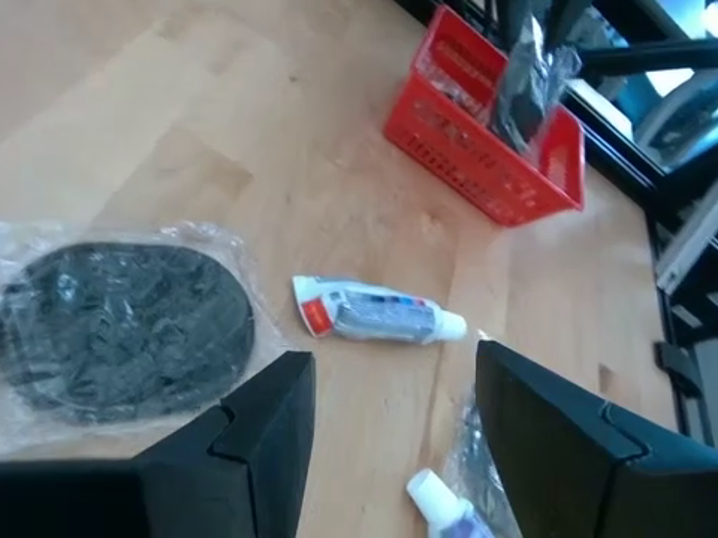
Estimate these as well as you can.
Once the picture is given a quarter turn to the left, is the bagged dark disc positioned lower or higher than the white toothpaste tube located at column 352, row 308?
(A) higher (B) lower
B
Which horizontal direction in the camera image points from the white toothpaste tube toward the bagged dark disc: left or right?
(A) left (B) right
A
